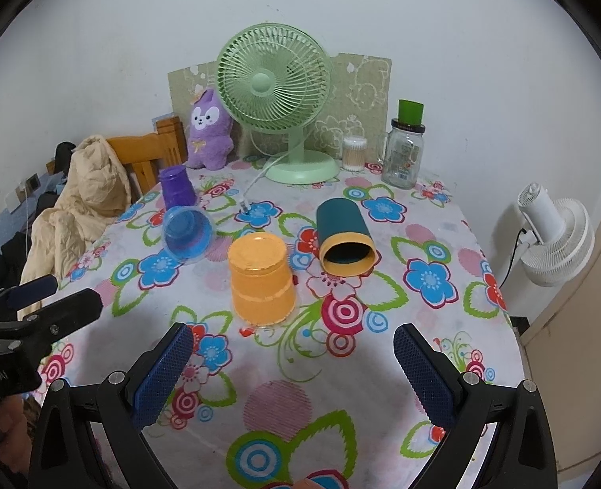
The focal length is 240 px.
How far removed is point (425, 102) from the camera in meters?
0.471

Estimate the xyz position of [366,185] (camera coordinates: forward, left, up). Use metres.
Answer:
(0.489, -0.137, 0.125)

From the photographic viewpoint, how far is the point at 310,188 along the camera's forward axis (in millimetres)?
474

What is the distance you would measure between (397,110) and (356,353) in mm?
555

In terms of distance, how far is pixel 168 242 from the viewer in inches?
11.60

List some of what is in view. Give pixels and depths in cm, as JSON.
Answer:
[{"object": "blue cup", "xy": [187, 230], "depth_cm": 34.5}, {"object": "orange cup", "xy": [261, 279], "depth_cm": 20.4}, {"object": "green desk fan", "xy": [275, 95], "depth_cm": 34.7}, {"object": "purple cup", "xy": [177, 187], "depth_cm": 38.9}]

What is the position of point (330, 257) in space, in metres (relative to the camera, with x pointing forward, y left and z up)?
(0.307, -0.038, -0.016)

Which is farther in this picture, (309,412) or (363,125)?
(363,125)

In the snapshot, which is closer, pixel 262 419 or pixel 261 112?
pixel 262 419

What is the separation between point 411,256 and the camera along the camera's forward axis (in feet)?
1.052

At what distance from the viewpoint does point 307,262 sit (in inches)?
12.38

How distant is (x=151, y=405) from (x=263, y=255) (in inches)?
6.27

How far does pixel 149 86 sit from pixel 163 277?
642 millimetres

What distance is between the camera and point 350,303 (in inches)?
10.33

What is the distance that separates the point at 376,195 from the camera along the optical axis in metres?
0.456

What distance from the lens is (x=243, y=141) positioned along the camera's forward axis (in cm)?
62.3

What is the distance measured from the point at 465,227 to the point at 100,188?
3.118ft

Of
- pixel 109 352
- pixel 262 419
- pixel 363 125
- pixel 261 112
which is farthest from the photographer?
pixel 363 125
